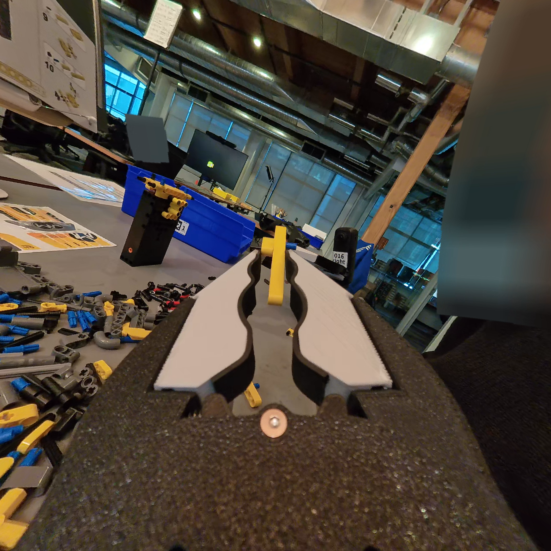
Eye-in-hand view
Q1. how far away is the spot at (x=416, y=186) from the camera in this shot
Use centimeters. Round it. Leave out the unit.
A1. 461

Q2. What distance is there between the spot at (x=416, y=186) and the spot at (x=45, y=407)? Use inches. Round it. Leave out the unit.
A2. 223

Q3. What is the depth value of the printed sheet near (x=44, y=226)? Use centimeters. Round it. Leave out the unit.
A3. 31

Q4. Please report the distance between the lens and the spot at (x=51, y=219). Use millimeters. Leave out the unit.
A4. 336

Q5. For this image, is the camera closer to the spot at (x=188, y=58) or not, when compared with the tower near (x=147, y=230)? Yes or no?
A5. no

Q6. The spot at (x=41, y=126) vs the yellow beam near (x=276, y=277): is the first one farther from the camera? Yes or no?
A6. yes

